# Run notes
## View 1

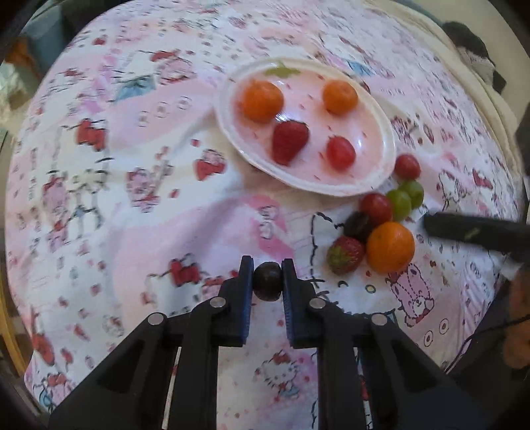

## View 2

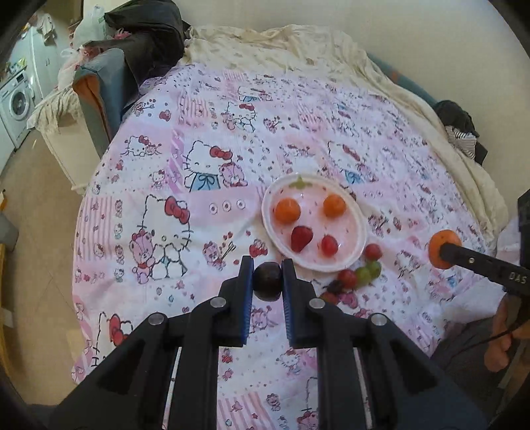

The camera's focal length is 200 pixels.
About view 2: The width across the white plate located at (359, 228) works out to 198 millimeters.
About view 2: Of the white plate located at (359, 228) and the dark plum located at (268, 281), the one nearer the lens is the dark plum.
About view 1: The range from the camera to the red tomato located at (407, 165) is 181 millimeters.
